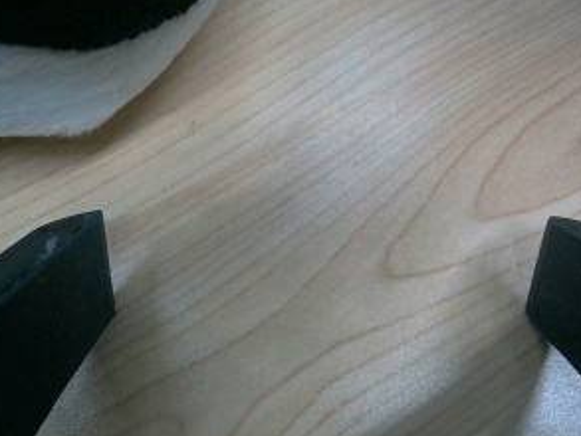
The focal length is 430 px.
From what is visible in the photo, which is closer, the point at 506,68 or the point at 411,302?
the point at 411,302

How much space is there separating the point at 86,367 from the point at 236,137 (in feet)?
0.215

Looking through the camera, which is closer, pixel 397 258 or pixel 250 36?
pixel 397 258

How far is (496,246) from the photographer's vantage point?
0.104 m

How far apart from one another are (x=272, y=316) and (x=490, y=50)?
102 mm

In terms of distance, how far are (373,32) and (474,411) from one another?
106 mm

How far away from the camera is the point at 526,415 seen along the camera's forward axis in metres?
0.089

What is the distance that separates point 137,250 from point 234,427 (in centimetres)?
4.5

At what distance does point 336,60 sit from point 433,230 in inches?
2.29

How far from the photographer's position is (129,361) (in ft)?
0.299

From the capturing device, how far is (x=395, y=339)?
95 millimetres

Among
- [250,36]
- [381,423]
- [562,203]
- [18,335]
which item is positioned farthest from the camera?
[250,36]

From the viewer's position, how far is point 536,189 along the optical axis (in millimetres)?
111

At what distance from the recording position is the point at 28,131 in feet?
0.281

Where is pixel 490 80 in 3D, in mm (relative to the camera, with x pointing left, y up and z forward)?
(-58, 40, 125)

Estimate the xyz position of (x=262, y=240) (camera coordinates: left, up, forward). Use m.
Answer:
(0.007, -0.005, 0.103)

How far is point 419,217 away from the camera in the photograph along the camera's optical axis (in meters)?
0.107

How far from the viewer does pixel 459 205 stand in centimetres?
10.8

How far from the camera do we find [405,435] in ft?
0.285

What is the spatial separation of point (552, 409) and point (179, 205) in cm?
9.4

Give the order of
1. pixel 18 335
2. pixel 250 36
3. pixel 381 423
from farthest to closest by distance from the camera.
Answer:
pixel 250 36
pixel 381 423
pixel 18 335

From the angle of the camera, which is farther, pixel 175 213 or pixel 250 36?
pixel 250 36

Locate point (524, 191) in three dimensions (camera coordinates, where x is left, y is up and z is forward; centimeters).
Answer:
(-5.9, 0.7, 11.1)
